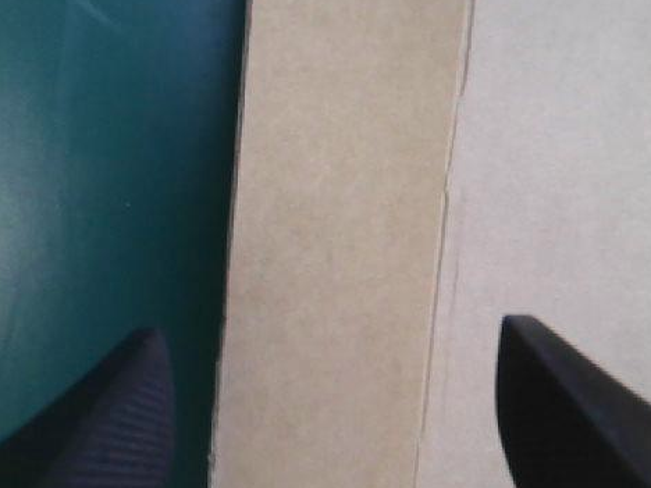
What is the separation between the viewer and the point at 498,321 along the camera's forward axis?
26.2 centimetres

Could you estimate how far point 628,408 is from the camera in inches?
3.45

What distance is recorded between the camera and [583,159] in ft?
0.844

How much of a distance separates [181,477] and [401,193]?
0.422 feet

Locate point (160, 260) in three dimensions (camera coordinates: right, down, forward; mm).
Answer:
(-57, 6, 241)

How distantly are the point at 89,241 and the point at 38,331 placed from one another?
35 millimetres

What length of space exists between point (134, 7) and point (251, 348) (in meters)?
0.124

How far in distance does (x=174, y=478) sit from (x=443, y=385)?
4.04 inches

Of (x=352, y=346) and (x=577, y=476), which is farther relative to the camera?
(x=352, y=346)

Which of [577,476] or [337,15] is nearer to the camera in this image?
[577,476]

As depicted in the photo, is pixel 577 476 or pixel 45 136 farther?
pixel 45 136

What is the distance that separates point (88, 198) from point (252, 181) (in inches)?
2.19

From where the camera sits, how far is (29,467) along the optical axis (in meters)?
0.079

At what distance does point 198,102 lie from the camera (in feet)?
0.766

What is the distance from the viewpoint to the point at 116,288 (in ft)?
0.788

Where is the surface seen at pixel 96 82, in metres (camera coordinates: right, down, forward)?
(-0.077, -0.054, 0.228)

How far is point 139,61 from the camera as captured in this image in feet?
0.751

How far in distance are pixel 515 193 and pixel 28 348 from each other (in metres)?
0.181

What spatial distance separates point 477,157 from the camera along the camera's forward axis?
25.1cm

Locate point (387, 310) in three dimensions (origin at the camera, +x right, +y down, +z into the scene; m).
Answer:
(0.023, 0.024, 0.254)

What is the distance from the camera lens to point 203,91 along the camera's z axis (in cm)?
23.3
